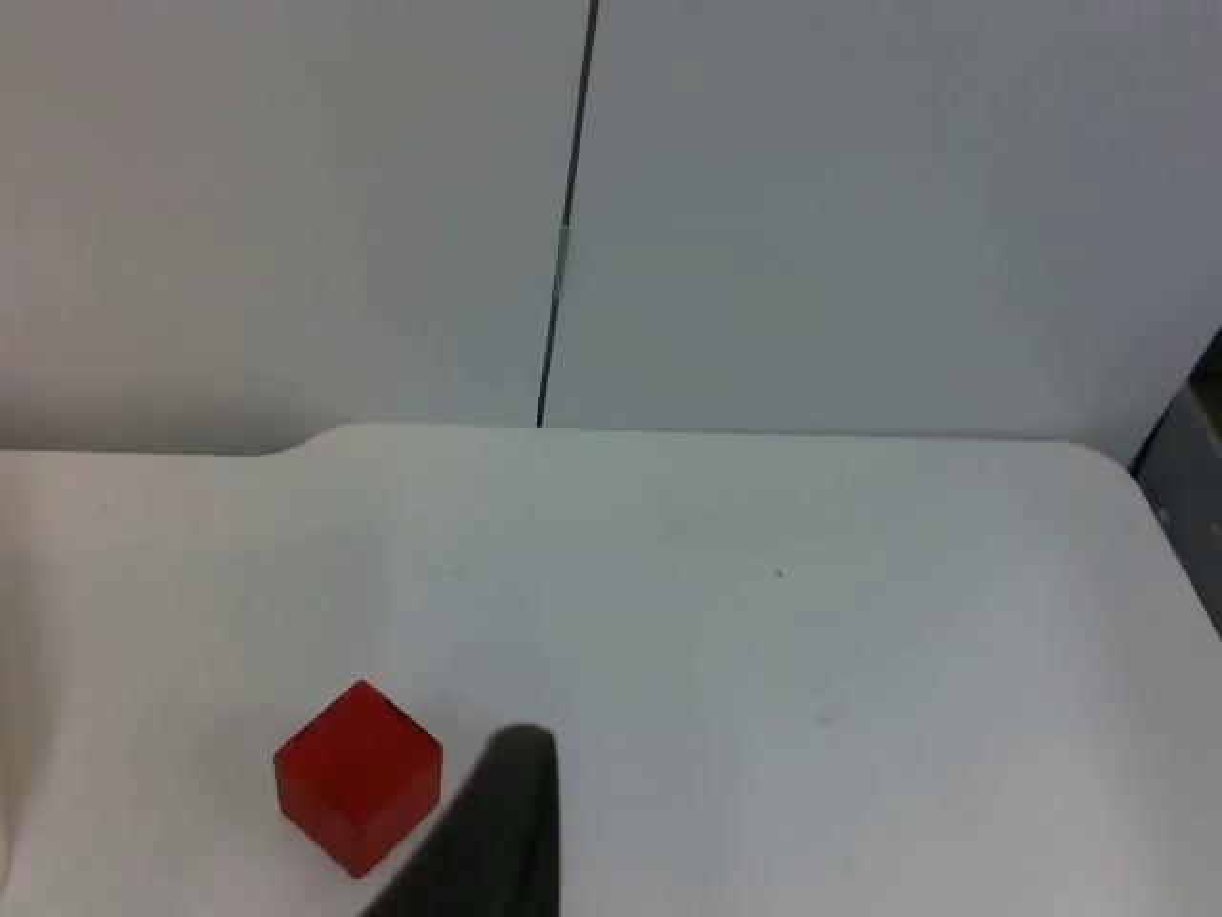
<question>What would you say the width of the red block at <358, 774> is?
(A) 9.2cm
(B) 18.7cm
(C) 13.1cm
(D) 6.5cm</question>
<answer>D</answer>
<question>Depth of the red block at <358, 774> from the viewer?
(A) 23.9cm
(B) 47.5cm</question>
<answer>B</answer>
